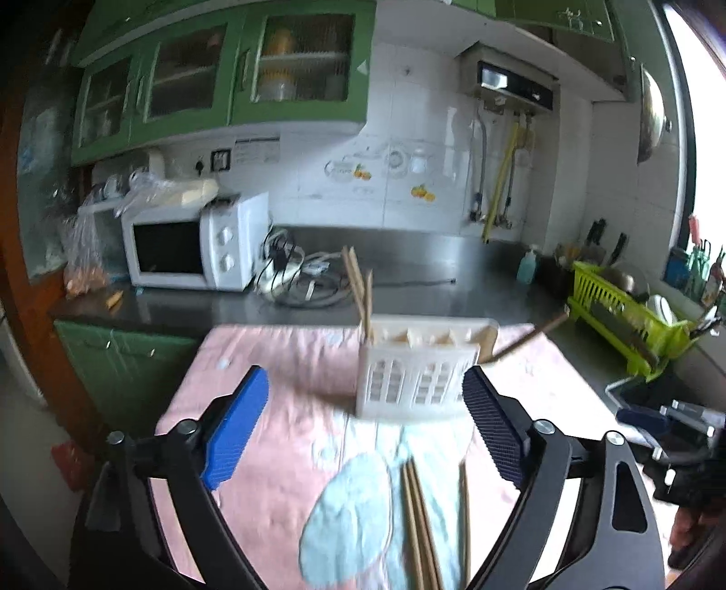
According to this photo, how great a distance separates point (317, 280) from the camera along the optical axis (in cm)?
85.5

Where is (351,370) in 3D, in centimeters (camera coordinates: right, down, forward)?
(-2.5, 13.4, 47.4)

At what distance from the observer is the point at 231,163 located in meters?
0.884

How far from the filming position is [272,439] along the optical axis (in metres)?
0.324

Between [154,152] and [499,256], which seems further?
[499,256]

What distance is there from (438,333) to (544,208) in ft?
3.147

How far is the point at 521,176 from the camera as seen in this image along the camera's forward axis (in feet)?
3.263

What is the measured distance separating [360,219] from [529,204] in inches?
29.66

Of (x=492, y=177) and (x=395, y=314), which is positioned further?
(x=492, y=177)

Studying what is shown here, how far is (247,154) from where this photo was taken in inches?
34.69

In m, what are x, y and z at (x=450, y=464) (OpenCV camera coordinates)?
(0.111, 0.226, 0.306)

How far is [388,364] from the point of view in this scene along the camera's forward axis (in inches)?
12.88

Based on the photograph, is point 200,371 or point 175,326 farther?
point 175,326

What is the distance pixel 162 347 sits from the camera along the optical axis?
58.0cm

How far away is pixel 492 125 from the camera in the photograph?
90.8cm

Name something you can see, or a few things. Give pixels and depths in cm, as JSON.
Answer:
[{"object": "counter", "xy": [317, 312], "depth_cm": 68.7}]

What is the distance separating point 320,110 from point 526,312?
82.7 centimetres

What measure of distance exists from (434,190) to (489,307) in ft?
1.696
